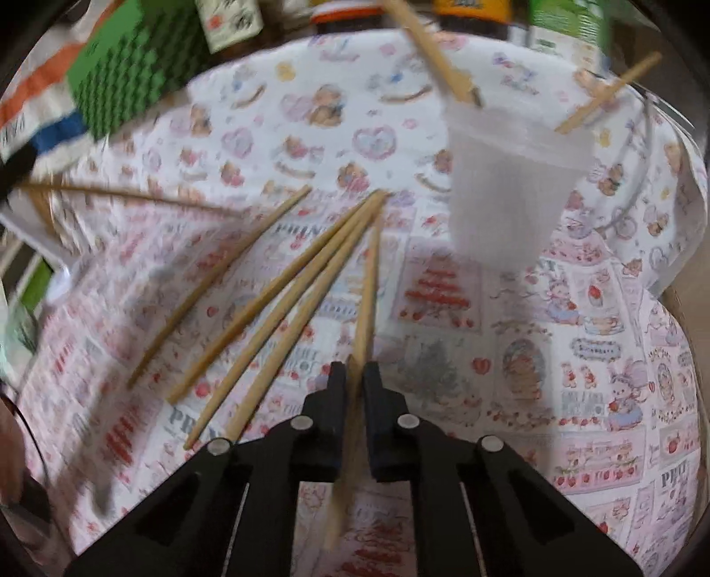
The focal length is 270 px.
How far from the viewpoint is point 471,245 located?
166 mm

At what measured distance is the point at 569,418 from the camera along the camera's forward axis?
100mm

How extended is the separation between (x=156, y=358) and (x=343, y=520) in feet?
0.524

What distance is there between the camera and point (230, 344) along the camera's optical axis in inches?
6.09

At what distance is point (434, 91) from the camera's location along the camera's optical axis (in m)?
0.147

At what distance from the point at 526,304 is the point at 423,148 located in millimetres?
142

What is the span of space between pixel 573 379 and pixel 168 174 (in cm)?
42.2

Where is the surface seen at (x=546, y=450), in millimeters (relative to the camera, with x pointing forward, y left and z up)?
(94, -97, -75)

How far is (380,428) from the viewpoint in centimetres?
7.9

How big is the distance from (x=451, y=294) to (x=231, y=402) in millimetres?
143

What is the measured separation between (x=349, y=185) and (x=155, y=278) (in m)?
0.204

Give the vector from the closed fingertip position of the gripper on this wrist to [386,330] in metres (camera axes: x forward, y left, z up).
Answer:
(0.020, -0.017, 0.019)

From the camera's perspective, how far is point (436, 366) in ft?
0.435

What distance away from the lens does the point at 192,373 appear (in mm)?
145

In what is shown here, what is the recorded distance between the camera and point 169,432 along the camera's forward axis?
121 millimetres

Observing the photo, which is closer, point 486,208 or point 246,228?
point 486,208

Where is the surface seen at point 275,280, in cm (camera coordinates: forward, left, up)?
(18.2, 5.4, 1.3)

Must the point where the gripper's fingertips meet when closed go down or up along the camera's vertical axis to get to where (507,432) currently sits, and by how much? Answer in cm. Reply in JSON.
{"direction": "down", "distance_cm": 2.8}

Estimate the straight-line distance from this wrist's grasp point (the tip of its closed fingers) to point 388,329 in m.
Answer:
0.034

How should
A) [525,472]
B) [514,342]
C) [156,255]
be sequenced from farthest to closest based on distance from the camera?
[156,255], [514,342], [525,472]

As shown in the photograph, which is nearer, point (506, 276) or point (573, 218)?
point (506, 276)

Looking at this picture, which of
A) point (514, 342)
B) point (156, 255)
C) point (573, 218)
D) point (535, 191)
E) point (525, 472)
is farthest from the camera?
point (156, 255)

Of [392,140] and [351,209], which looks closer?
[392,140]

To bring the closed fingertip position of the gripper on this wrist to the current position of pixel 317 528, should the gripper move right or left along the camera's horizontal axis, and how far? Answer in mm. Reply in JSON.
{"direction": "left", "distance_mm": 17}

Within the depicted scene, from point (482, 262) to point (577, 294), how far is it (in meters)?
0.078

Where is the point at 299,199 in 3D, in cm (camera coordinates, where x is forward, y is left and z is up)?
(24.2, 5.1, 9.5)

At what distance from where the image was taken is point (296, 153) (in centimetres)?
21.6
